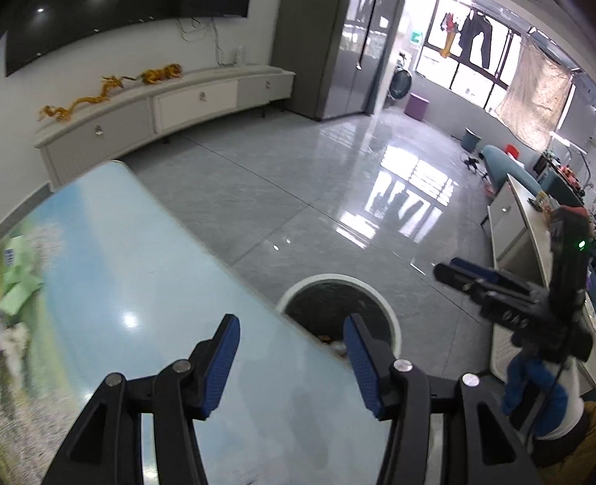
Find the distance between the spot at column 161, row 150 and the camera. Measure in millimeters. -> around 1204 millimeters
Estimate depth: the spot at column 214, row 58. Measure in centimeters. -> around 127.3 centimeters
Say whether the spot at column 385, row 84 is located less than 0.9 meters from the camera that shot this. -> no
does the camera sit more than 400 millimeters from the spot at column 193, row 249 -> no
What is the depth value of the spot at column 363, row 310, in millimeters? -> around 501 millimeters
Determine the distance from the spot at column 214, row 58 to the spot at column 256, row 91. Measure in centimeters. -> around 41.6 centimeters
